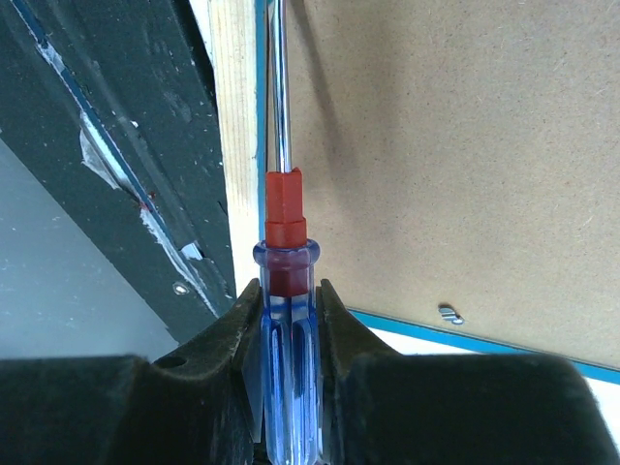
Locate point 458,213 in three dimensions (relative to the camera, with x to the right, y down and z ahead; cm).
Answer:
(6.0, -0.9, 15.5)

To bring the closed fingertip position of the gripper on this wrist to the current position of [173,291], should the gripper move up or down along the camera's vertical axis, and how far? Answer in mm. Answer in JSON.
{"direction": "down", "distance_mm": 21}

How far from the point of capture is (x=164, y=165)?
185 mm

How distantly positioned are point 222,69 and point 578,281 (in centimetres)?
17.3

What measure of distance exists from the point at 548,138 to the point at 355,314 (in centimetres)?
14.2

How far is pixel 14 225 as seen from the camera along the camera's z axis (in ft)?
0.834

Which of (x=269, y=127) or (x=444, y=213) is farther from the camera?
(x=444, y=213)

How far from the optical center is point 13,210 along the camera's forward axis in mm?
241

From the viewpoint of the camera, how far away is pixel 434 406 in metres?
0.030

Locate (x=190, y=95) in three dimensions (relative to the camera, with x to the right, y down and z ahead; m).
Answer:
(-0.050, -0.057, 0.153)

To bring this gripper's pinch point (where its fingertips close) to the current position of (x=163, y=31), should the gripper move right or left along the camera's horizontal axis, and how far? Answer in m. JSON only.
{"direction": "left", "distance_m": 0.048}

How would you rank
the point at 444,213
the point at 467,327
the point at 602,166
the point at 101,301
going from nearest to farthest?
the point at 602,166, the point at 444,213, the point at 467,327, the point at 101,301

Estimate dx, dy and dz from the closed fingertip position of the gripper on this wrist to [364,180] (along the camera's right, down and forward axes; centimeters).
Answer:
(2.7, -4.1, 0.4)

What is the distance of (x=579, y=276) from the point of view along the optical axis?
0.167 metres

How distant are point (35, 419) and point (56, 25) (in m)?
0.162

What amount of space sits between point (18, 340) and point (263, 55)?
529mm

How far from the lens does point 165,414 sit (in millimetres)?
38

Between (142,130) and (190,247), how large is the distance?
84 mm

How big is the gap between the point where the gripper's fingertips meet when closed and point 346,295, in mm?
76

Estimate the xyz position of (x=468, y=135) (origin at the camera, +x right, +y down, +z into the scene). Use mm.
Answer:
(53, -34, 128)

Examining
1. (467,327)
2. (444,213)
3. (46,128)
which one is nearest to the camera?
(444,213)

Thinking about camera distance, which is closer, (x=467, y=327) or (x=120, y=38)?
(x=120, y=38)

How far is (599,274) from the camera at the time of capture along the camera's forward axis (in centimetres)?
16.4

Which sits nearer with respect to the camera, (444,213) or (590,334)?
(444,213)

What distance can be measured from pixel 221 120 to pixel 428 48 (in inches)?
2.82

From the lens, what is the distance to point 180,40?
136 mm

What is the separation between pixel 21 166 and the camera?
0.205m
